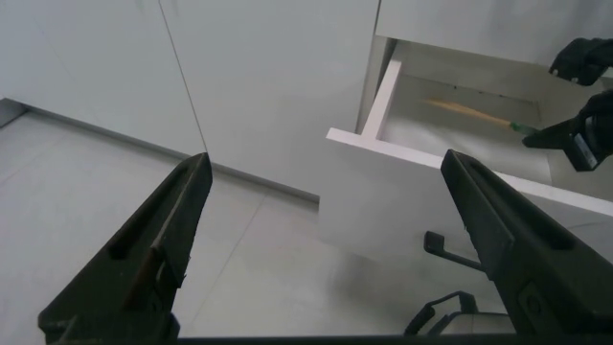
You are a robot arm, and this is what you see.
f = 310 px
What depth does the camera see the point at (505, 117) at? 0.624 m
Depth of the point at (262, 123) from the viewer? 0.702 m
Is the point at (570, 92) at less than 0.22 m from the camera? no
